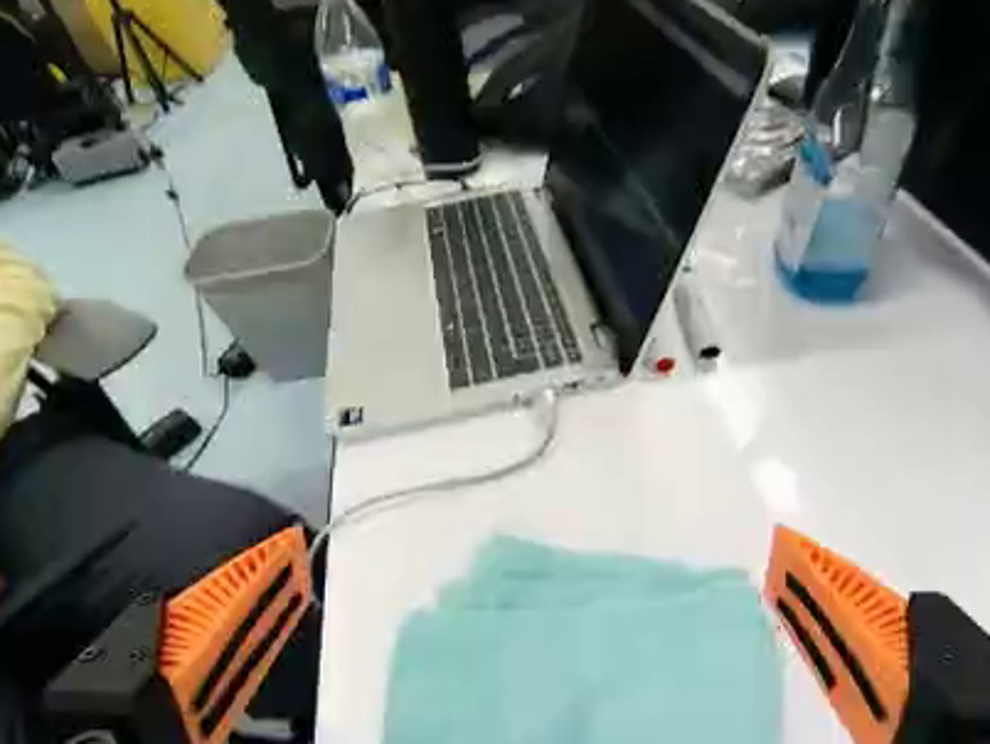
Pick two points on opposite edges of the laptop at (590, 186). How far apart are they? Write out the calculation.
Physical size: about 35.2 cm
Endpoints: (351, 437), (742, 27)
Size in the image = sqrt((742 - 351)^2 + (437 - 27)^2) = 567 px
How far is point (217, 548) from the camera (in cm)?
57.0
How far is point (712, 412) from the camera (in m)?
0.413
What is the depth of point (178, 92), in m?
3.345
